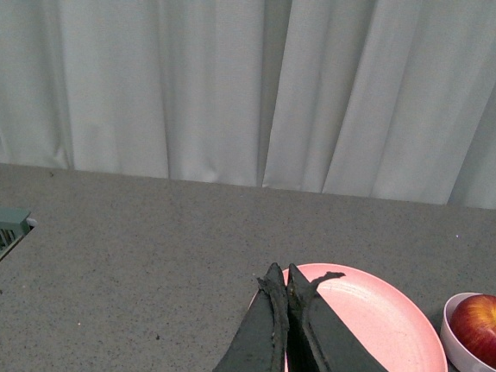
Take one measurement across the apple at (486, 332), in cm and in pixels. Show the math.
Physical size ≈ 7.6 cm
Opposite edges: (486, 294), (486, 363)
Apparent size = 363 - 294 = 69 px
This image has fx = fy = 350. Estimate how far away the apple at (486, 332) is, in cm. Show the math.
Distance from the camera = focal length · physical size / apparent size = 350 · 7.6 / 69 = 38.6 cm
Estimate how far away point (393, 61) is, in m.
0.563
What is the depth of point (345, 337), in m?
0.070
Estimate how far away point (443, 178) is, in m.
0.694
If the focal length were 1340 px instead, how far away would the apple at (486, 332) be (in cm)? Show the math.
Distance from the camera = focal length · physical size / apparent size = 1340 · 7.6 / 69 = 147.6 cm
